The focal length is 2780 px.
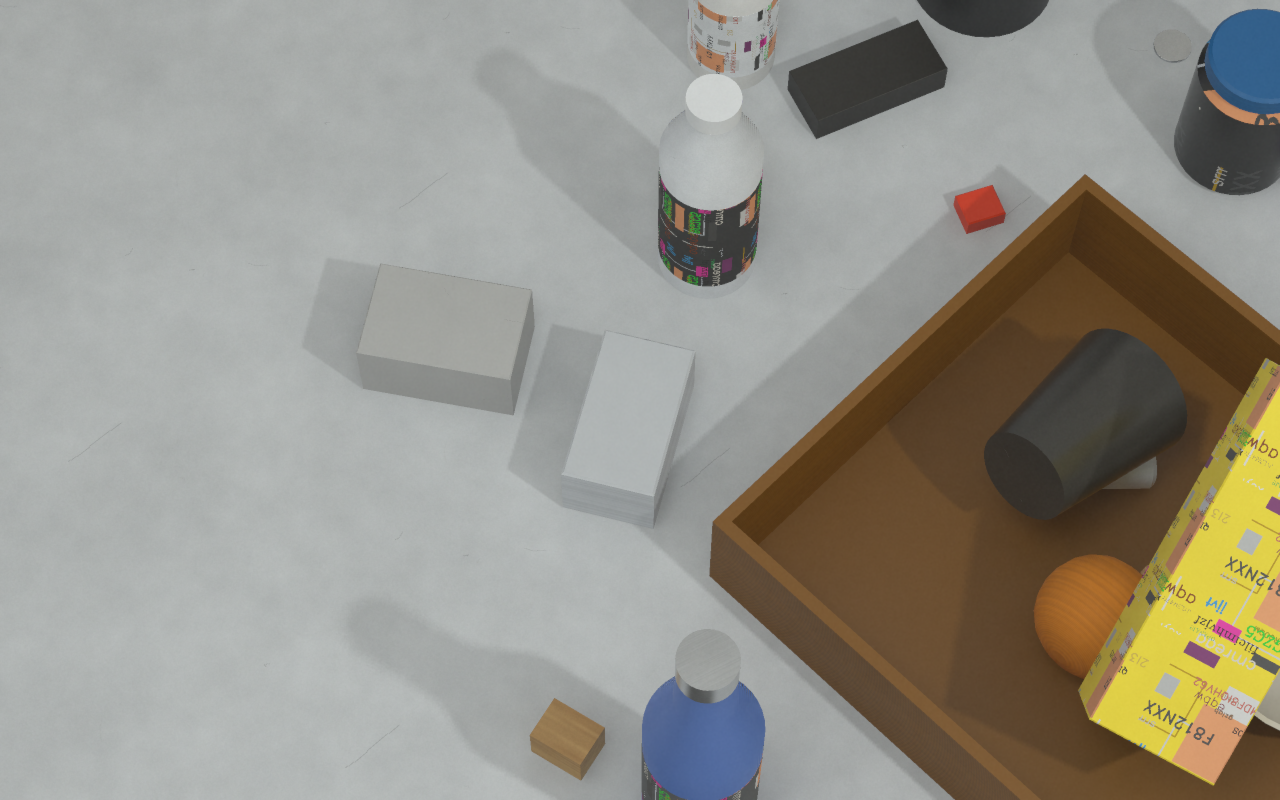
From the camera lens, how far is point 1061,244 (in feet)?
5.237

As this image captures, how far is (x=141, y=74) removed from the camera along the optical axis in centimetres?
167.7

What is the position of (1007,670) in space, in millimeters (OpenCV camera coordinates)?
(199, 147, 1507)

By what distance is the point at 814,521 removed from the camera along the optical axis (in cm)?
154.5

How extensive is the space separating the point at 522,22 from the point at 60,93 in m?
0.281

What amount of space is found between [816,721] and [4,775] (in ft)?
1.428

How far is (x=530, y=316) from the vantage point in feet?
5.163

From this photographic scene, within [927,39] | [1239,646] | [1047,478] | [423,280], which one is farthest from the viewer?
[927,39]

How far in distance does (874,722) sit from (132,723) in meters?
0.399

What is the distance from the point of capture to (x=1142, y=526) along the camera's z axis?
154.4cm

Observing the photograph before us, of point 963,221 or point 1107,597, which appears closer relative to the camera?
point 1107,597

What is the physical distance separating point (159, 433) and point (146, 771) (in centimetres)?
20.0

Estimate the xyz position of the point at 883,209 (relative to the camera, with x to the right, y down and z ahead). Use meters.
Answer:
(0.143, -0.112, 1.636)

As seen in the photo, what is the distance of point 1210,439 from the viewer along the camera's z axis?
156.7 cm

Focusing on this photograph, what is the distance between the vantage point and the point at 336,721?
1.497 m

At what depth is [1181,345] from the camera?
5.228 feet

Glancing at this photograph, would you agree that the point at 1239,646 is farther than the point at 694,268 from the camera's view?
No
